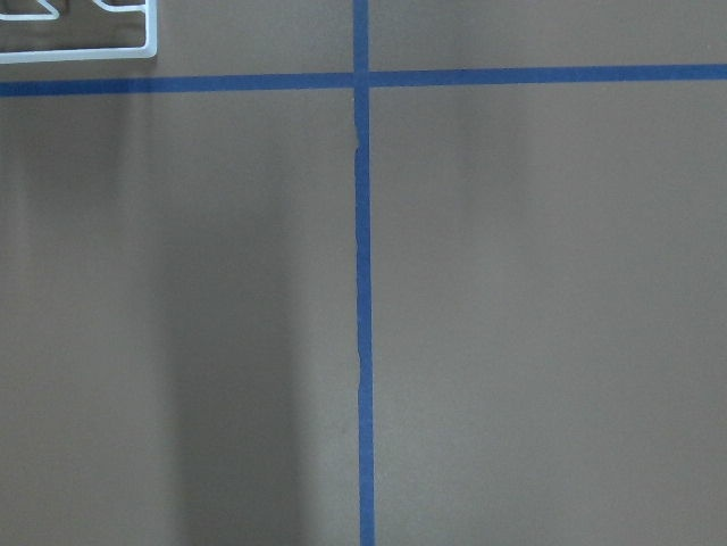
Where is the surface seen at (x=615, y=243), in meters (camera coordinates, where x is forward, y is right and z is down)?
(0.344, 0.164, -0.018)

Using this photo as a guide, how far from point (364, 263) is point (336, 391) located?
8.8cm

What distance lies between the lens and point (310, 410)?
0.35m

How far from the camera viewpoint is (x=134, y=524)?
36.1cm

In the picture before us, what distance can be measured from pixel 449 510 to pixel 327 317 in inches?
6.08

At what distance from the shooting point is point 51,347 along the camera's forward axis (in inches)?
14.00

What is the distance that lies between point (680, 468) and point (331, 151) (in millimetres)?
315

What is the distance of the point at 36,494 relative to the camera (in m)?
0.36

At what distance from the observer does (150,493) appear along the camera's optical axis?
0.36 m

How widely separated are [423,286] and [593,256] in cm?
11.3

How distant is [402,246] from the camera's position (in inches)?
13.67

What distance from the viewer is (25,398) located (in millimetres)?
358

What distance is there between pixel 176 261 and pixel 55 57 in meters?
0.15

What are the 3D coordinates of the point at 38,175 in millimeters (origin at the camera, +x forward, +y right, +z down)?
(350, -218, -64)

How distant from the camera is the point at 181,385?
0.35 m

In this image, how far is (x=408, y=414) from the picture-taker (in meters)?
0.35

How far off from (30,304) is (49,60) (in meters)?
0.16

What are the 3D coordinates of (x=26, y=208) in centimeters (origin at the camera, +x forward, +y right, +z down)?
(35.1, -22.7, -4.2)
